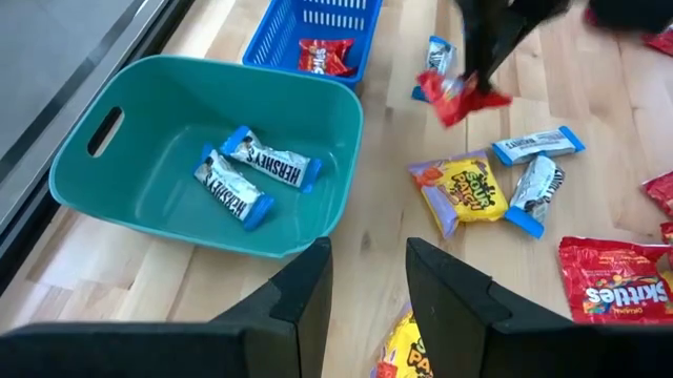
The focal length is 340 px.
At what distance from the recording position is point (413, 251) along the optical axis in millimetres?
97

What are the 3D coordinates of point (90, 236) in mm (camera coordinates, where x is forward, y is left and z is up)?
(290, 214, -38)

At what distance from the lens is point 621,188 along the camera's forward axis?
319 millimetres

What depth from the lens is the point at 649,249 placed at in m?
0.266

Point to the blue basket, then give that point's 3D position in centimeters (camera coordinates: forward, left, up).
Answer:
(314, 21), at (41.2, 3.0, 20.8)

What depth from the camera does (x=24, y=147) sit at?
1.335m

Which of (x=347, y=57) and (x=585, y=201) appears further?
(x=347, y=57)

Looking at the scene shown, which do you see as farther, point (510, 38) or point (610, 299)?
point (610, 299)

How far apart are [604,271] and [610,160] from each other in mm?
130

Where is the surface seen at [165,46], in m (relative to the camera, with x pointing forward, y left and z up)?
(0.401, 0.207, 0.173)

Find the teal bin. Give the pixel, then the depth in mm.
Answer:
[210,72], 286 mm

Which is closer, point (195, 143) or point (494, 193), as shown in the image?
point (494, 193)

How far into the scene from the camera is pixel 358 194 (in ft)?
1.025

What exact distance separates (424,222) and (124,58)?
358mm

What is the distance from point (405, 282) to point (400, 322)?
34 mm

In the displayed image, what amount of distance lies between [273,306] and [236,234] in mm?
238

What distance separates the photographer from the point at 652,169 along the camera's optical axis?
0.329 meters

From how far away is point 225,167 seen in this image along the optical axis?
0.302 meters

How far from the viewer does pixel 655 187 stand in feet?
1.033
